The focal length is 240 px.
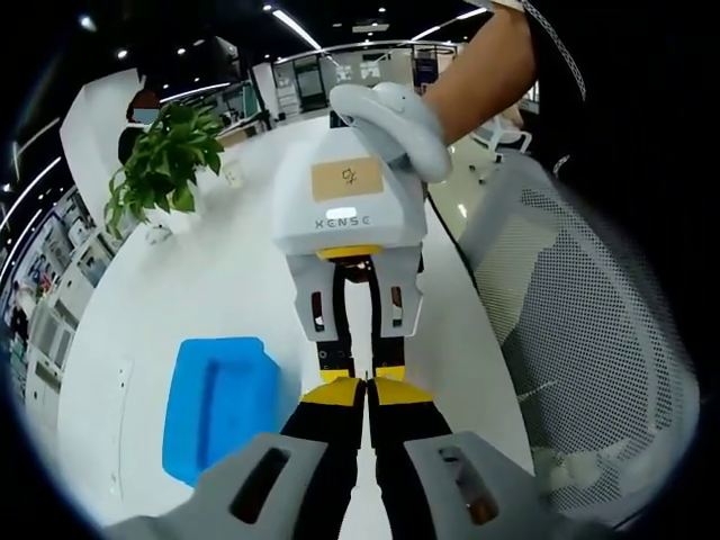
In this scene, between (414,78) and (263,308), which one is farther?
(414,78)

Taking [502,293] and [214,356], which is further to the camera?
[502,293]

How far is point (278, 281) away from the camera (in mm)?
333

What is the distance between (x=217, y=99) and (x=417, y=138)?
21.642 ft

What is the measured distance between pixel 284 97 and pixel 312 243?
6.218 meters

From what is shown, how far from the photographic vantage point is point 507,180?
9.35 inches

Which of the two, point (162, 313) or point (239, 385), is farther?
point (162, 313)

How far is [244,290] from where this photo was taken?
329 millimetres

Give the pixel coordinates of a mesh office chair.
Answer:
[585, 350]

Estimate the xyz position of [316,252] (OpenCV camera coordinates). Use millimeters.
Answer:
(-19, -7, 91)

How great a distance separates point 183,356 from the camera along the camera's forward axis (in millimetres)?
203

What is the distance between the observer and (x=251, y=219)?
18.73 inches

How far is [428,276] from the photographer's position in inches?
11.87

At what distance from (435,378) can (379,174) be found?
202mm

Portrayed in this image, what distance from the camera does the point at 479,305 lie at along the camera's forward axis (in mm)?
259

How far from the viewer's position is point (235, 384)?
0.224 meters

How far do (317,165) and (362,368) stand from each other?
205 millimetres

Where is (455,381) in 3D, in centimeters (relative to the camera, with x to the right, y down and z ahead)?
(8.8, 10.8, 20.4)
